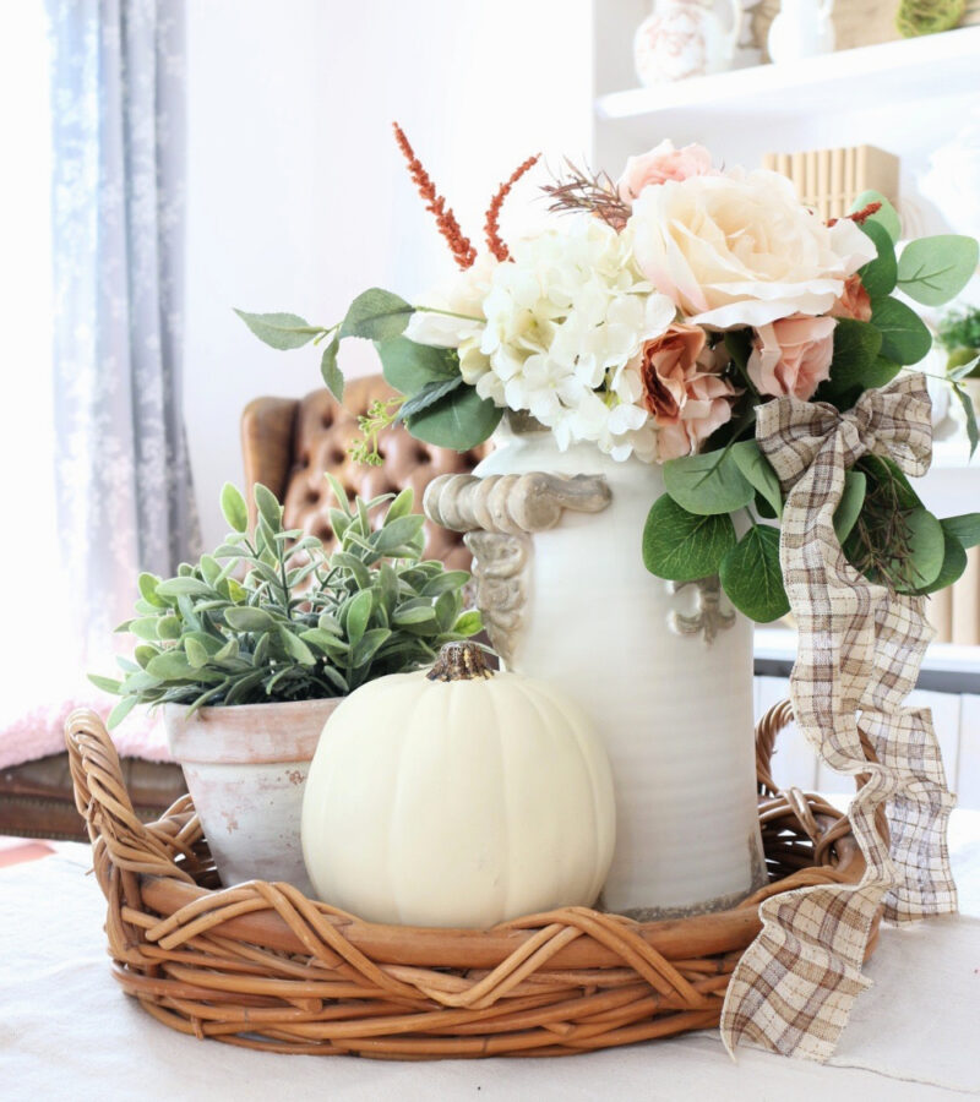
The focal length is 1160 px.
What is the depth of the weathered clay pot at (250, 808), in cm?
56.4
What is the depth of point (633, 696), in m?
0.564
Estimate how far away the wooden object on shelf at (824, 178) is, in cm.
206.8
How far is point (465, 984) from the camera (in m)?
0.458
